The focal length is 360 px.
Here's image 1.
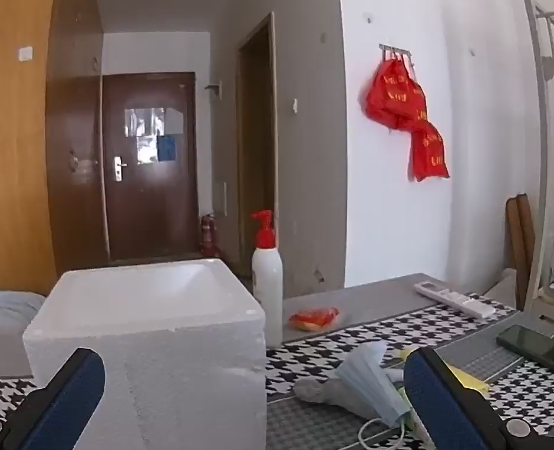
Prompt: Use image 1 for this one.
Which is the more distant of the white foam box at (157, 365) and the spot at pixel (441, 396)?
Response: white foam box at (157, 365)

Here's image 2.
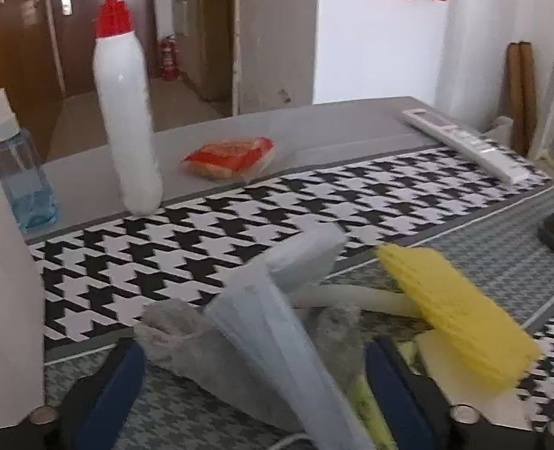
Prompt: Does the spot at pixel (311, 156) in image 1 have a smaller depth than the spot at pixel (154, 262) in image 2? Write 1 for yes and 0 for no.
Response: 0

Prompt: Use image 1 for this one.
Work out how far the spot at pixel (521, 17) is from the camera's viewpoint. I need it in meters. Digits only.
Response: 2.02

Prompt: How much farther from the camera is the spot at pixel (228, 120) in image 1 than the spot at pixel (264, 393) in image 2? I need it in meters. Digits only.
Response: 3.07

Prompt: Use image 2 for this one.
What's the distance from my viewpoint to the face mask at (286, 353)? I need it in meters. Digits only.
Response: 0.12

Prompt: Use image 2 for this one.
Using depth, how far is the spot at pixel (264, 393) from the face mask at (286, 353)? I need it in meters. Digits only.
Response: 0.05

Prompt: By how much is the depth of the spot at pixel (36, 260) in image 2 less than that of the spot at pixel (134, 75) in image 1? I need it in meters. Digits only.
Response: 3.24

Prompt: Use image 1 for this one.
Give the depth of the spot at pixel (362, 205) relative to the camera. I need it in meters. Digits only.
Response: 1.65

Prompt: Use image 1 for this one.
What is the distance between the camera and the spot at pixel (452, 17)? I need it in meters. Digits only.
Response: 1.73

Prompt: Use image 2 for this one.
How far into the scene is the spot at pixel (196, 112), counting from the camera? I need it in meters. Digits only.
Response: 2.53

